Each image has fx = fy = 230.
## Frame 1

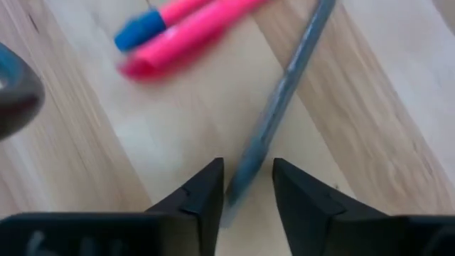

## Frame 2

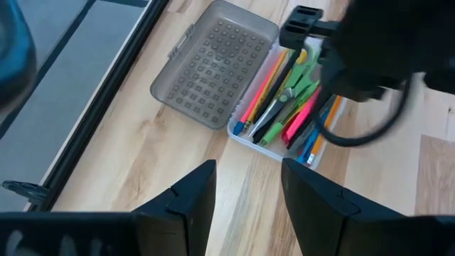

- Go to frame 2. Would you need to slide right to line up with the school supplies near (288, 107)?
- yep
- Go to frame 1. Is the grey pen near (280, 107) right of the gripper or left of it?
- right
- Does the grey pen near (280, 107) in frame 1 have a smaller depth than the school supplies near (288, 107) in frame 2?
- yep
